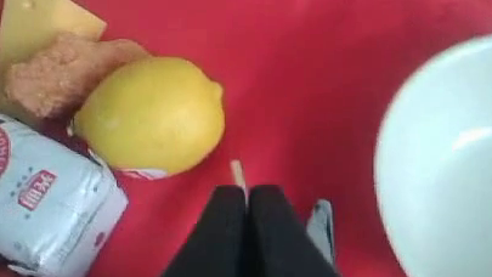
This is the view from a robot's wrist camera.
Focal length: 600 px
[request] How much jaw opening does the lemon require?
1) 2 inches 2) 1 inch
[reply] 1
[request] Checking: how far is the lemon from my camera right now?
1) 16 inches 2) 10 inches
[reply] 2
